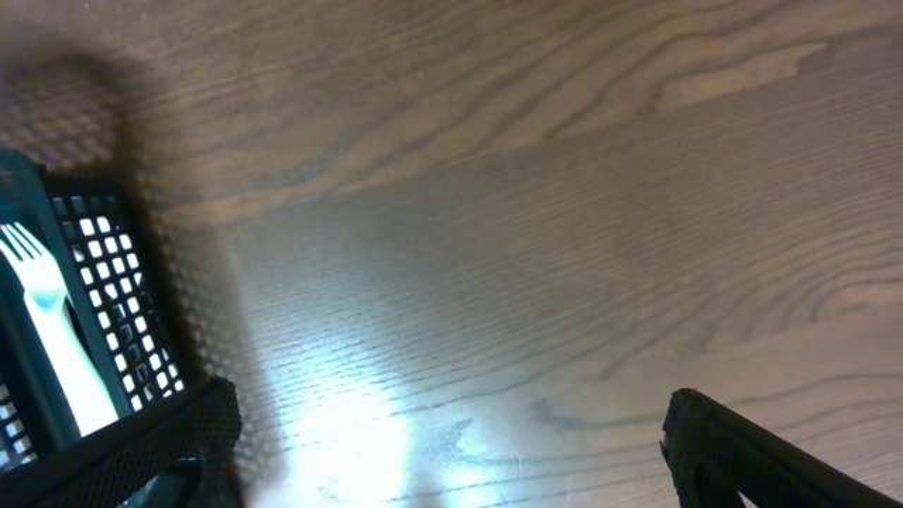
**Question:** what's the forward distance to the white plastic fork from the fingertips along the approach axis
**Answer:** 178 mm

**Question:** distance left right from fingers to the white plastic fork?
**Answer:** left 257 mm

